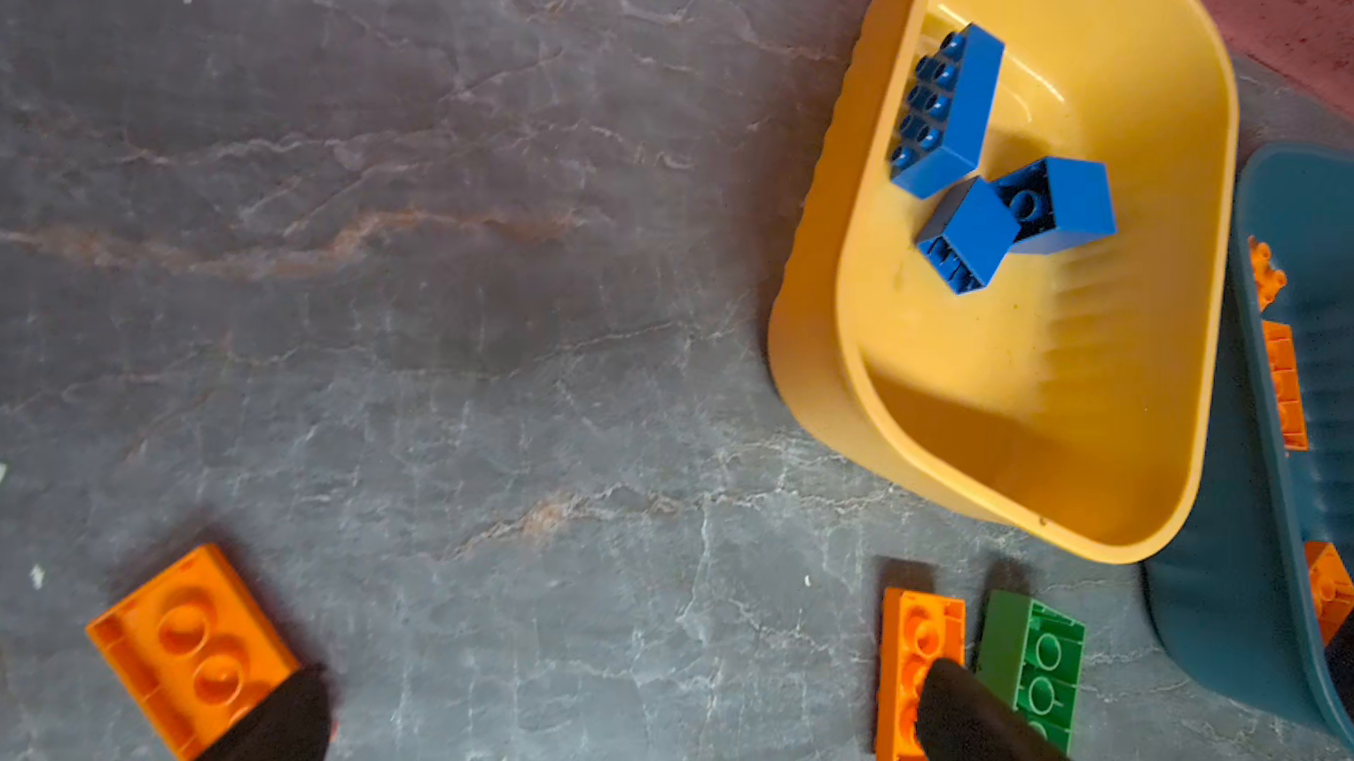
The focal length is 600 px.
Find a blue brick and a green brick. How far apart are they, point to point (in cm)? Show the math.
Blue brick: at (947, 110), depth ≈ 25.4 cm
Green brick: at (1030, 641), depth ≈ 24.3 cm
Offset across the image ≈ 20.8 cm
Depth offset = 25.4 − 24.3 = 1.1 cm
Straight-line distance = √(offset across the image² + depth offset²) = √(20.8² + 1.1²) = 20.8 cm
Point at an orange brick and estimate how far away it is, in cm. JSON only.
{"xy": [191, 645], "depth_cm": 16.8}
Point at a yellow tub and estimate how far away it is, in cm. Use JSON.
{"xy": [1024, 398], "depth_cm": 28.1}
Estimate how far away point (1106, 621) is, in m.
0.282
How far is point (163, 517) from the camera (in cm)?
17.9
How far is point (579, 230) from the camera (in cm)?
23.2
